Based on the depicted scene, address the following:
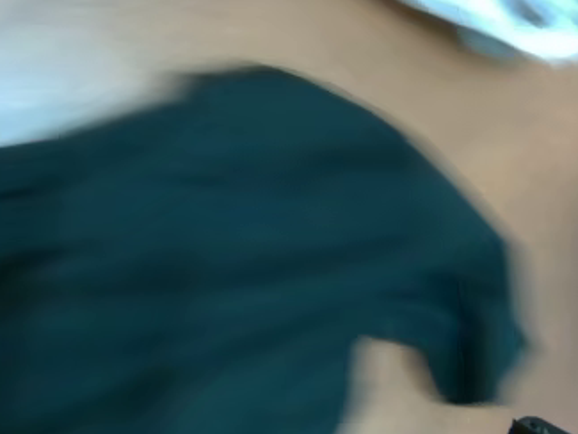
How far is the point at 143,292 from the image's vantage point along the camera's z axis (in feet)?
0.98

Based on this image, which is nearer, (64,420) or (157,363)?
(64,420)

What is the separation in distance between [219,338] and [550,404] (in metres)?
0.26

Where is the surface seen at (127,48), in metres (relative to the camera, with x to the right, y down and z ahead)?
(-0.088, -0.090, 0.306)

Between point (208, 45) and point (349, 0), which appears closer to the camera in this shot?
point (208, 45)

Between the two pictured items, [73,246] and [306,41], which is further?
[306,41]

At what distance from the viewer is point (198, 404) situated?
1.012 feet

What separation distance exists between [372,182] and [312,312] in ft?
0.30

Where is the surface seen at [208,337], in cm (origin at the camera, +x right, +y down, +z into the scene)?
(-4.5, 6.6, 31.3)

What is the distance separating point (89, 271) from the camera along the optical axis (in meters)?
0.29

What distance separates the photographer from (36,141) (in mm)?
281

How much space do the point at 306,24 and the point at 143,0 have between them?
102 mm

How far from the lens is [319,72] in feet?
1.19

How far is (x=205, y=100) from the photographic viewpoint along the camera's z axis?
0.32 meters

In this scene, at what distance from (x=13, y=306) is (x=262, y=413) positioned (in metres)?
0.15

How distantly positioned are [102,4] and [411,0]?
0.19 metres

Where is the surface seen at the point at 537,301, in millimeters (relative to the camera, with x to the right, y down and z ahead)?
(178, 61, 434)

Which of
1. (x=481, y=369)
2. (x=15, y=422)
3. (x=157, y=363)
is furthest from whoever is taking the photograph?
(x=481, y=369)

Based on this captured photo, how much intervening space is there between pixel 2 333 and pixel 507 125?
0.36 m

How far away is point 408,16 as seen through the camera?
1.298 feet

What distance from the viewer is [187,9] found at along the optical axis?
0.32m

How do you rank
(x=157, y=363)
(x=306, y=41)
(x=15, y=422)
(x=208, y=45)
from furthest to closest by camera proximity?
(x=306, y=41), (x=208, y=45), (x=157, y=363), (x=15, y=422)

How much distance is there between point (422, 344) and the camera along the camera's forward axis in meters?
0.38
